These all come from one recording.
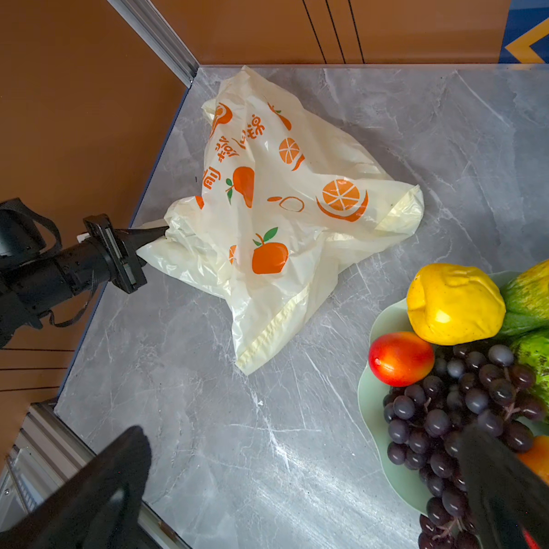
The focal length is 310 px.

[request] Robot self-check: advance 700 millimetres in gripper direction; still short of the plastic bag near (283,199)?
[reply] No.
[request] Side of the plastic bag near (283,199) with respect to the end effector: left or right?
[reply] left
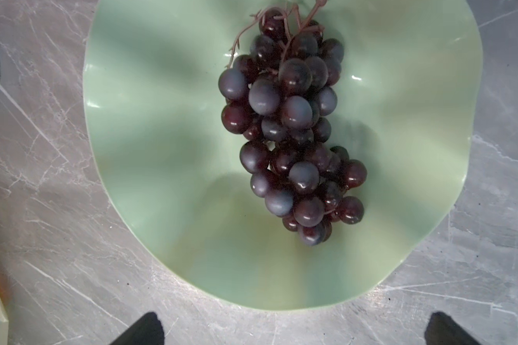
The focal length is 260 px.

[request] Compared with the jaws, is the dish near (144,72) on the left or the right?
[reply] left
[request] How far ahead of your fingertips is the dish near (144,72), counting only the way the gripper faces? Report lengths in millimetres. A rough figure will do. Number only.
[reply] 113
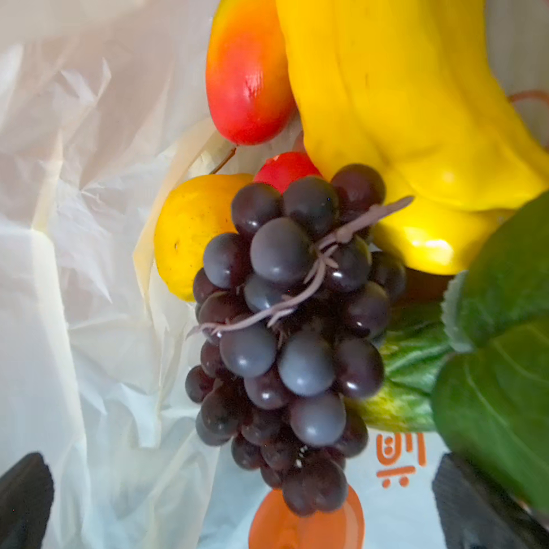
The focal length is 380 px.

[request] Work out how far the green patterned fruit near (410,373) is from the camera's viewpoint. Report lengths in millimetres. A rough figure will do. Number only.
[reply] 139
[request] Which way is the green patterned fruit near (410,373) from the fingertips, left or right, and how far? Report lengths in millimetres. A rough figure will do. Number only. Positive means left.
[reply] -61
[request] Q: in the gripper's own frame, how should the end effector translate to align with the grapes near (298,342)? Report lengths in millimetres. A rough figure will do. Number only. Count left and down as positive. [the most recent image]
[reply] [-17, -11]
